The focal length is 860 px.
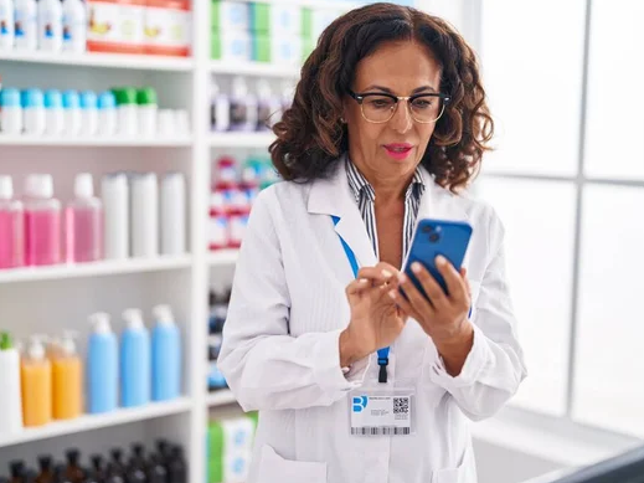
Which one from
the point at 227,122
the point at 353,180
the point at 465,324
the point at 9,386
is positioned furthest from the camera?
the point at 227,122

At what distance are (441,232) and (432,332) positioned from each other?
211 mm

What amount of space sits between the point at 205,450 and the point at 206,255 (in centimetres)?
69

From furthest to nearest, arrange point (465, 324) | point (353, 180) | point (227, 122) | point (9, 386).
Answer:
point (227, 122) → point (9, 386) → point (353, 180) → point (465, 324)

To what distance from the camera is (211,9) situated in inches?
113

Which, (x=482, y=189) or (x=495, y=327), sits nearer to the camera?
(x=495, y=327)

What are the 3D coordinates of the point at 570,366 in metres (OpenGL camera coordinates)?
(0.80, -0.41, -2.76)

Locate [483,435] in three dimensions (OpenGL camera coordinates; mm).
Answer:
(534, -641, -2828)

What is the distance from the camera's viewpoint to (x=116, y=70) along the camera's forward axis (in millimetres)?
2949

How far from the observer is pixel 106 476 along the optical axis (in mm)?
2786

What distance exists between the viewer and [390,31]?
4.70ft

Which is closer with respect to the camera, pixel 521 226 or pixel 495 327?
pixel 495 327

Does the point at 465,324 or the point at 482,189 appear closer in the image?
the point at 465,324

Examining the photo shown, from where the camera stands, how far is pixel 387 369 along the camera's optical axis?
4.73 feet

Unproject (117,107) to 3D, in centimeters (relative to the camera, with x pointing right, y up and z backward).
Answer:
(-65, 42, -272)

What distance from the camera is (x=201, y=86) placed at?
283cm

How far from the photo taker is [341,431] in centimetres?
145

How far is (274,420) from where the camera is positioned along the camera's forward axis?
1.49m

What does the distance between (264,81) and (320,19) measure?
0.31m

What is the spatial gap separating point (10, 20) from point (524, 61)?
168 cm

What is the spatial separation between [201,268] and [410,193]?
1484 mm

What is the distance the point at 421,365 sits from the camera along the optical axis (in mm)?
1462

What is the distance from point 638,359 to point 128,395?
1625mm
